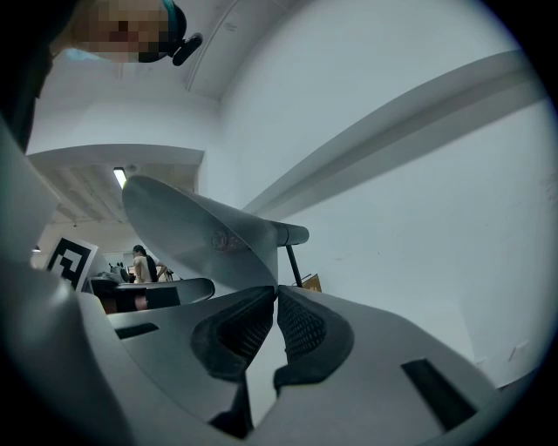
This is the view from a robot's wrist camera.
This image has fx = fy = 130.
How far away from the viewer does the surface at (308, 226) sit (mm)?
691 millimetres.
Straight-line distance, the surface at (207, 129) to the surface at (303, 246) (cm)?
142.6 centimetres.
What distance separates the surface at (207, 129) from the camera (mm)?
1084 millimetres.
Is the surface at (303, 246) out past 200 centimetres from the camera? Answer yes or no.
No.
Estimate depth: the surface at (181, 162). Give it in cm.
103.9 centimetres.
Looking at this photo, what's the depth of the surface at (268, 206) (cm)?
92.0 centimetres.
